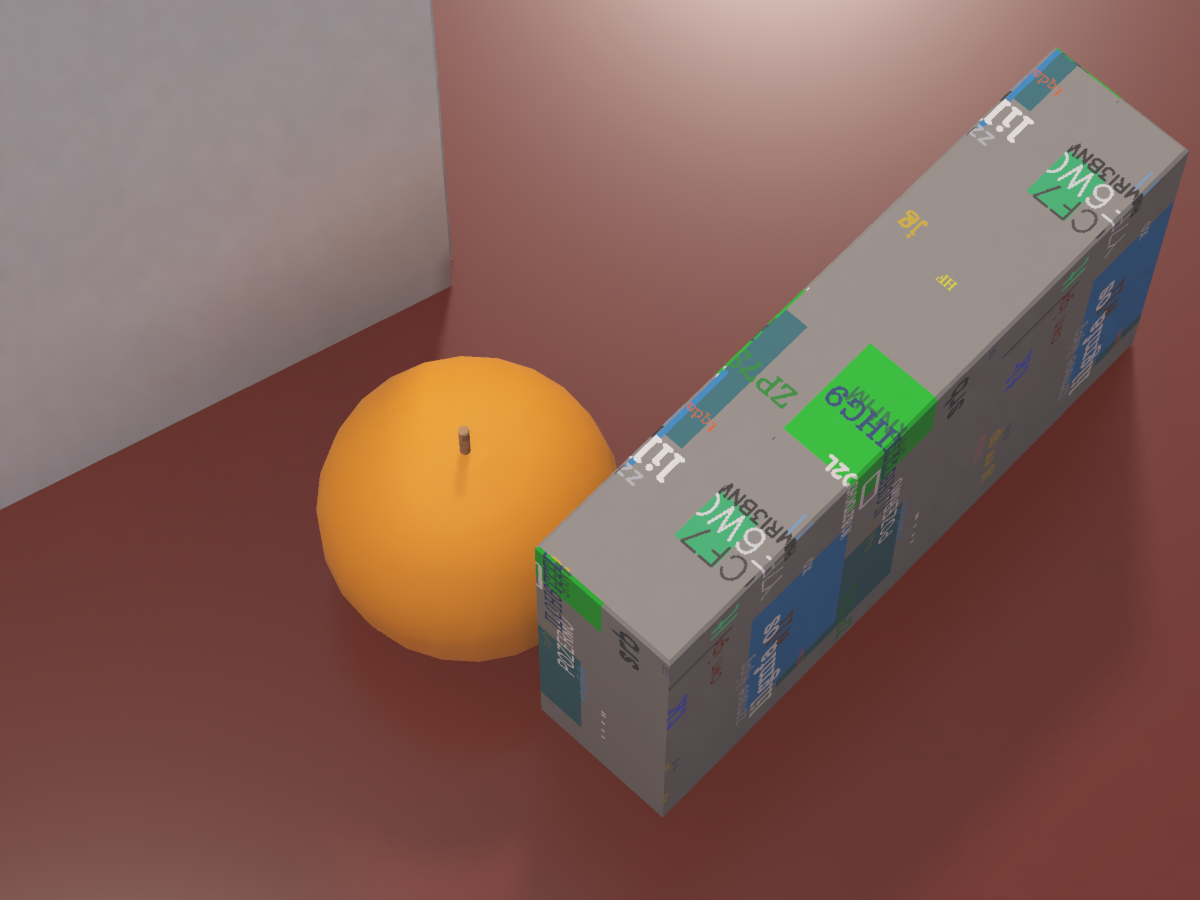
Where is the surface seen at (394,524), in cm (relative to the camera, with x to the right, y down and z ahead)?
(-4.6, 1.7, 83.3)

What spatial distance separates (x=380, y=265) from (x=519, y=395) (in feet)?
0.227

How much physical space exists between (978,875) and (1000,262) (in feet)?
0.480

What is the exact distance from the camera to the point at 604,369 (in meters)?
0.915

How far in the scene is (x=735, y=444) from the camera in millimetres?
798

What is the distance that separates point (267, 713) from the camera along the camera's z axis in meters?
0.877

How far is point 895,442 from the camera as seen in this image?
79.9 cm

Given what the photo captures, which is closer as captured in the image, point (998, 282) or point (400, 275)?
point (998, 282)

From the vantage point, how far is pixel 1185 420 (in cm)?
90.9

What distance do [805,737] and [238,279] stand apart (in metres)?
0.171

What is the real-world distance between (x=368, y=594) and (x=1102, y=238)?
7.21 inches

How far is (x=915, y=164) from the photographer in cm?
93.9

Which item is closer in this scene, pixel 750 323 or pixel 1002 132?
pixel 1002 132

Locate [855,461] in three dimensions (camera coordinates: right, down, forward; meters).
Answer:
(0.055, 0.002, 0.796)

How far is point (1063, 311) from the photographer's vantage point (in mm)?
838

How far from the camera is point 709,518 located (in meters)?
0.791

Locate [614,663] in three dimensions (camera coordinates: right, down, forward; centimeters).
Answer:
(0.3, 4.6, 80.6)

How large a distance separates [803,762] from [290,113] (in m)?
0.196

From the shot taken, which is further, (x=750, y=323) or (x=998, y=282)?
(x=750, y=323)

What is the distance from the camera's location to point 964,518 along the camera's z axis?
35.35 inches

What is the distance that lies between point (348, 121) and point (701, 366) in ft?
0.426
